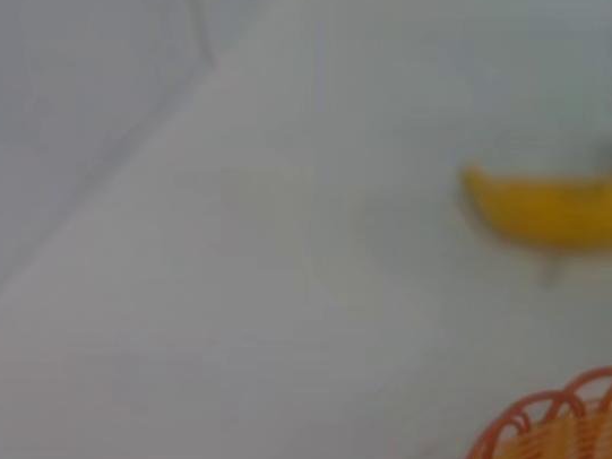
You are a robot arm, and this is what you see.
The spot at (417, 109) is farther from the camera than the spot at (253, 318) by thirteen centimetres.
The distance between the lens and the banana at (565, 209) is forty-one centimetres.
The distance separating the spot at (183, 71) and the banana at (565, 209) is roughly thirty-four centimetres.
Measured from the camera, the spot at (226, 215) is forty-seven centimetres away.
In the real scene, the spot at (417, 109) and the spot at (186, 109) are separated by nineteen centimetres, point to point.
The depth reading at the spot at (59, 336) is forty-one centimetres.
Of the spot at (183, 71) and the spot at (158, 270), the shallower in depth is the spot at (158, 270).
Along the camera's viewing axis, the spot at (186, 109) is fifty-eight centimetres out.
